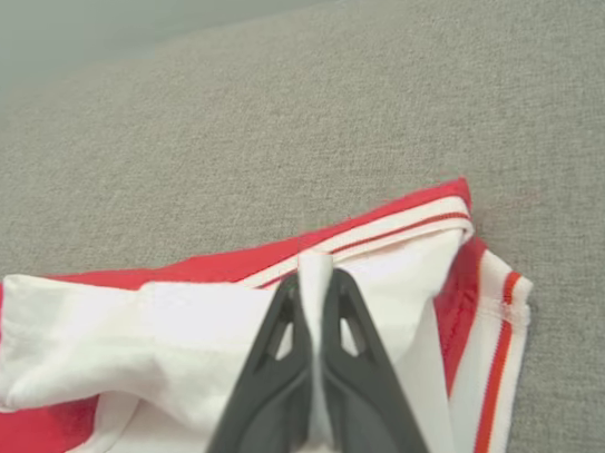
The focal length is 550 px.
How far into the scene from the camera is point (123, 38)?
2.695 feet

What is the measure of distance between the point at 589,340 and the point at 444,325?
4.0 centimetres

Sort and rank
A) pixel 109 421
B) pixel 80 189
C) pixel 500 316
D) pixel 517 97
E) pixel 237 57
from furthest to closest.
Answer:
pixel 237 57 → pixel 80 189 → pixel 517 97 → pixel 109 421 → pixel 500 316

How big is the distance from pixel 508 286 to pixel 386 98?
0.417ft

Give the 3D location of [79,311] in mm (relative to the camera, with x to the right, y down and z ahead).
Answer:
(-65, 25, 161)

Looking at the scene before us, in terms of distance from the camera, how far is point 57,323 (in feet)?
0.53

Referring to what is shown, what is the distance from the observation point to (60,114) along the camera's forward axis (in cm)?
40.4

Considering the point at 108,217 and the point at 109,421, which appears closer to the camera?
the point at 109,421

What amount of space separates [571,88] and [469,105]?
39 mm

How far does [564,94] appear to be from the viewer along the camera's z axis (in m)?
0.22

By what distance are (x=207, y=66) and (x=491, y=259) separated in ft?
0.86

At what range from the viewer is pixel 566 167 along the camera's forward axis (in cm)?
19.6

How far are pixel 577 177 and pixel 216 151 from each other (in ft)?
0.55

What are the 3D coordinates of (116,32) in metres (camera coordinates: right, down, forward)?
(-0.275, -0.287, 0.820)

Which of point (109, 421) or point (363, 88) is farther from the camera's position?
point (363, 88)

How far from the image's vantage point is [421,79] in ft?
0.86

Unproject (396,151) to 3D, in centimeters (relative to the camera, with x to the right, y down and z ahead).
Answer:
(4.0, -3.1, 23.3)

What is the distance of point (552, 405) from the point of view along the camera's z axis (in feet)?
0.49

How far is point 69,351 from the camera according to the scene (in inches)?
6.23

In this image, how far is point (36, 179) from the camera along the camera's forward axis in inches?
13.52

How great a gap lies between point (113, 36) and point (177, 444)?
0.78 metres

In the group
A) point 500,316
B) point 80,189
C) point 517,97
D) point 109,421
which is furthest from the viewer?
point 80,189

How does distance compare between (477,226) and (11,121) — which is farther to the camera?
(11,121)
